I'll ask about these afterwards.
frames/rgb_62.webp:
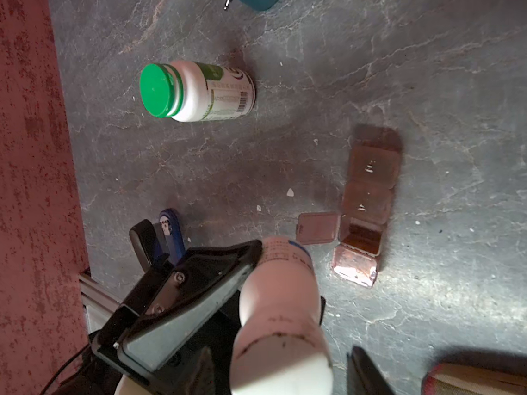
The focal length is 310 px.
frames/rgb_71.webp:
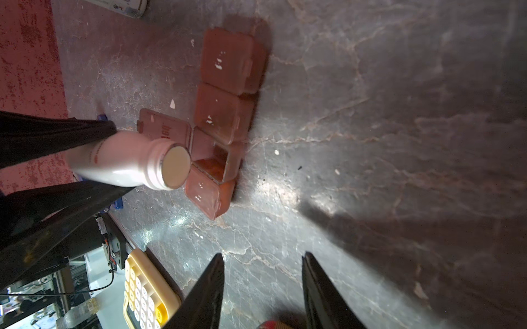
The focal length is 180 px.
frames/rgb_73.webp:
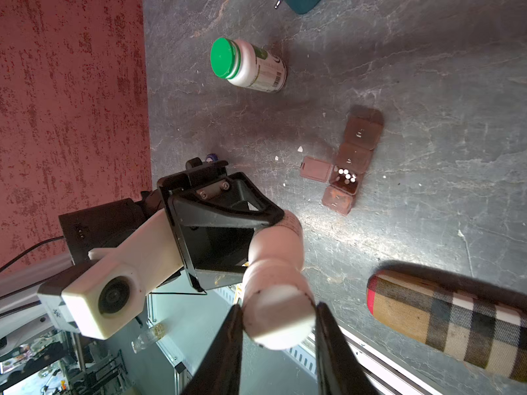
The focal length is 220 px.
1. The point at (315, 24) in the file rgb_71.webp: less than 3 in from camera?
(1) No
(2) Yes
(1)
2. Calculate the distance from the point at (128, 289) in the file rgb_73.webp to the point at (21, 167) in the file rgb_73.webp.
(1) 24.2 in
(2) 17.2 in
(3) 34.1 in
(1)
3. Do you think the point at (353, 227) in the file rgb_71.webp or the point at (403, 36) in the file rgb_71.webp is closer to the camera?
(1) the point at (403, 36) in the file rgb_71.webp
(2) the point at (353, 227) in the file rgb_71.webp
(1)
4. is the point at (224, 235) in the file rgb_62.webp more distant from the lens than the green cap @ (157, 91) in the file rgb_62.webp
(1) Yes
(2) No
(1)
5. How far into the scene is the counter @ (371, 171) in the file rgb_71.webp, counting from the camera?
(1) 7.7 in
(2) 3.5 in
(2)
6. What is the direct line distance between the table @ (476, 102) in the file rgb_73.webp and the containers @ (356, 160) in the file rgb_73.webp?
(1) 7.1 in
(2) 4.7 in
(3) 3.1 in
(2)
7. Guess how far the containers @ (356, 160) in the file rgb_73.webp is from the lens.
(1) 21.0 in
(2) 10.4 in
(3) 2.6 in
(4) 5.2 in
(2)
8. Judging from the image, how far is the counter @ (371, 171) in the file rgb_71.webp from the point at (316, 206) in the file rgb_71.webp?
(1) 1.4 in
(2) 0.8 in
(1)
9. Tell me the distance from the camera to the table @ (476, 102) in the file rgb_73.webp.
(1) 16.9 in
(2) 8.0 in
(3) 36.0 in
(2)
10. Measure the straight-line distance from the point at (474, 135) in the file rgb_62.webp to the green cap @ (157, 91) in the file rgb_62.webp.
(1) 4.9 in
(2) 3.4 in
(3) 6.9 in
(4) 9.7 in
(4)
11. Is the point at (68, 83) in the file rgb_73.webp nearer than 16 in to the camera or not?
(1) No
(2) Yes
(1)
